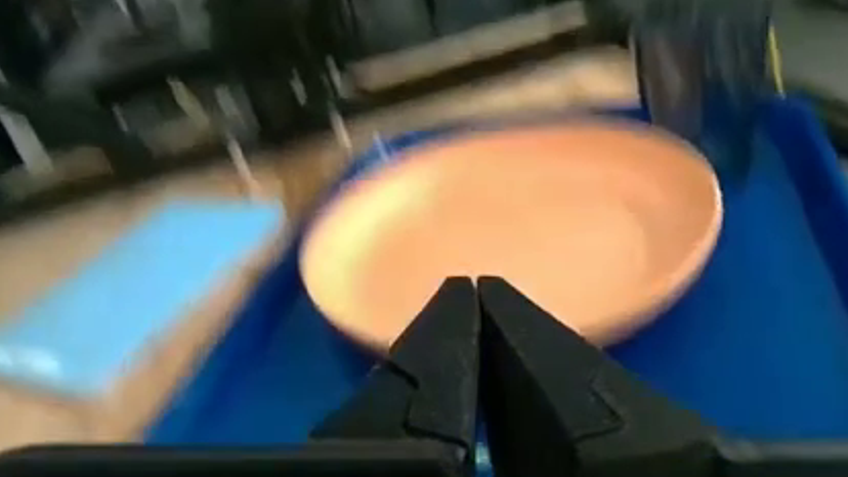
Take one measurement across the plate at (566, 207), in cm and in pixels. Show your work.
True size ≈ 23.8 cm
Opposite edges: (305, 240), (717, 229)
Size in pixels = √((717 − 305)² + (240 − 229)²) = 412 px
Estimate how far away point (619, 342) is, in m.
0.335
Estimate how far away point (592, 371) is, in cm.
7.1
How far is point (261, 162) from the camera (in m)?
0.664
